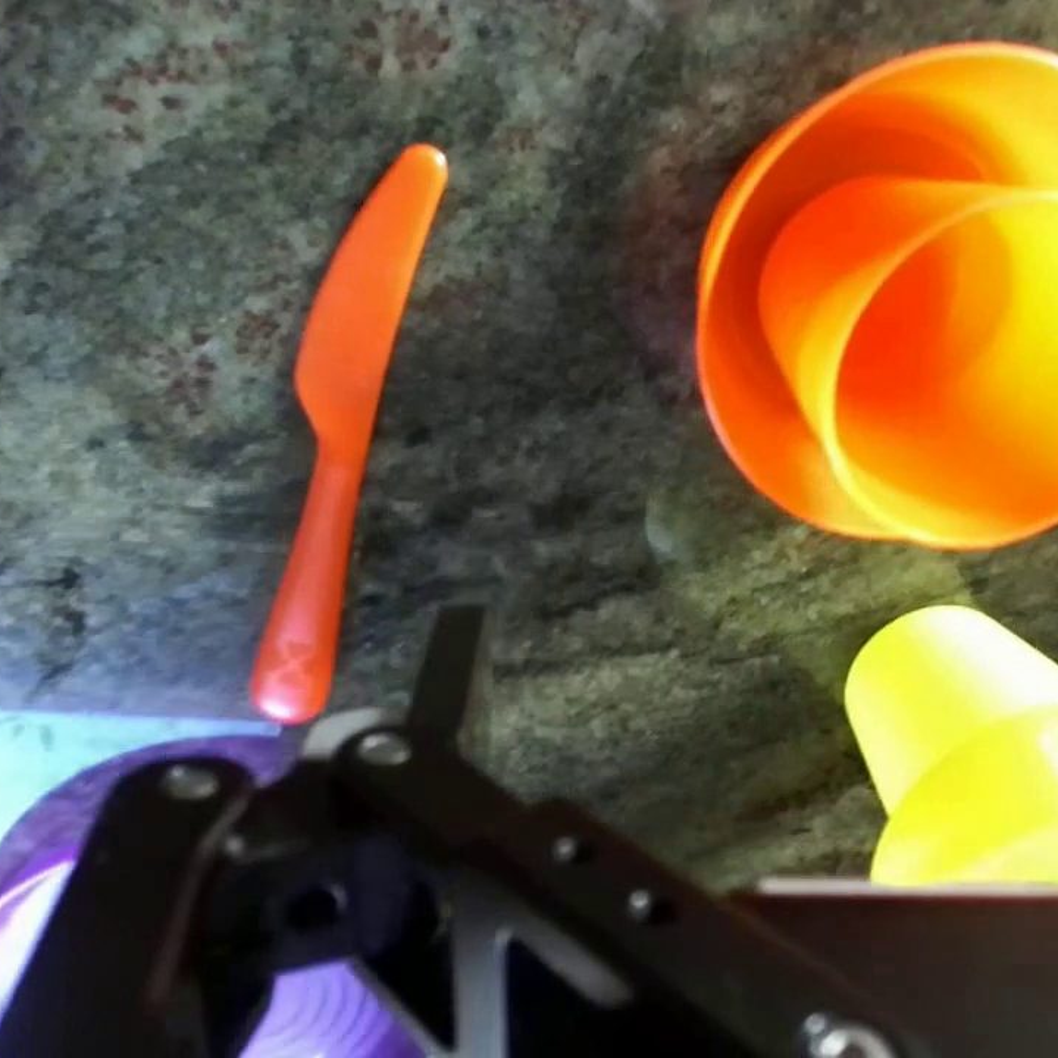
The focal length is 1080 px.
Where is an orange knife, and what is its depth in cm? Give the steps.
Location: (346, 385)
Edges: (268, 716), (397, 157)
Size in pixels = sqrt((397 - 268)^2 + (716 - 157)^2) = 574 px
Physical size: about 16.5 cm
Depth = focal length * physical size / size in pixels = 1080 * 16.5 / 574 = 31.0 cm
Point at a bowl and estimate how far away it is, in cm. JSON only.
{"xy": [732, 331], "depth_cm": 27.3}
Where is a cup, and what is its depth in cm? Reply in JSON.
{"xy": [992, 369], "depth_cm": 28.3}
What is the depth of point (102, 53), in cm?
24.6
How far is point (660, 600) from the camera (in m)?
0.336
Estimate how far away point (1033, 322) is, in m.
0.268
